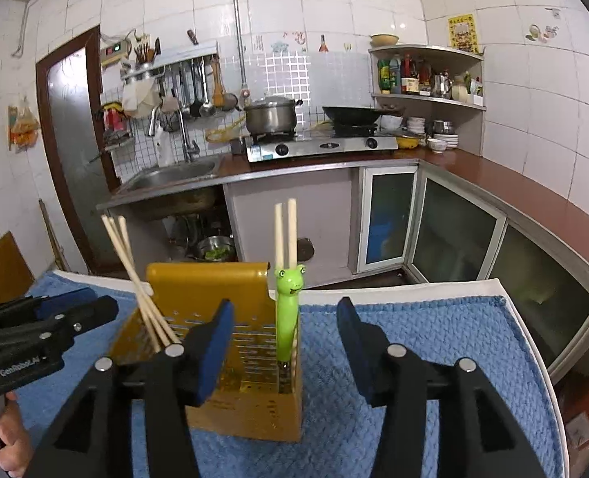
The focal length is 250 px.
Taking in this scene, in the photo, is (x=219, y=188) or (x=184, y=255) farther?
(x=184, y=255)

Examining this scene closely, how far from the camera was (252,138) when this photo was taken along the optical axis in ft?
3.843

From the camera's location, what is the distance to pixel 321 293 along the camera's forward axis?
38.7 centimetres

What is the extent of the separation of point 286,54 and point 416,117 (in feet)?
3.004

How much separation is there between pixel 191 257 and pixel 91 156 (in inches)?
41.40

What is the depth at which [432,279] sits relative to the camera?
45.00 inches

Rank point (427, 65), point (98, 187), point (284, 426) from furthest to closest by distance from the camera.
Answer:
point (98, 187)
point (427, 65)
point (284, 426)

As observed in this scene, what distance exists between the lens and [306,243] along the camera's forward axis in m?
1.246

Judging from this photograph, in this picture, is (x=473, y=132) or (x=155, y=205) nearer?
(x=155, y=205)

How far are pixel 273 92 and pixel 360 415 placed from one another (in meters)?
1.526

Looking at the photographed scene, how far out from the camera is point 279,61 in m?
1.213

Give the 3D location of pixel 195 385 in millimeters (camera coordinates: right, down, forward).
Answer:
(-30, 46, 65)

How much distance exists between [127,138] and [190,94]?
462 mm

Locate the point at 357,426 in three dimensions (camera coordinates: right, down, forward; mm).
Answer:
(67, 194, 201)

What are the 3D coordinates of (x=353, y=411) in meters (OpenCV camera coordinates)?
(0.065, 0.184, 0.218)

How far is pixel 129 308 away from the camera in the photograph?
1.163ft

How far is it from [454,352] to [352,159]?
3.021 ft

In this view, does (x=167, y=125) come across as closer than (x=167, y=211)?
No

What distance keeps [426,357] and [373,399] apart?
263mm

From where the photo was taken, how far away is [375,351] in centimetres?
8.2

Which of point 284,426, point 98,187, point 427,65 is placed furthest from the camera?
point 98,187

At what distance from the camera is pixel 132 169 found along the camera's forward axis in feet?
4.415

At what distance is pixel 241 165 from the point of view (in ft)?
3.526
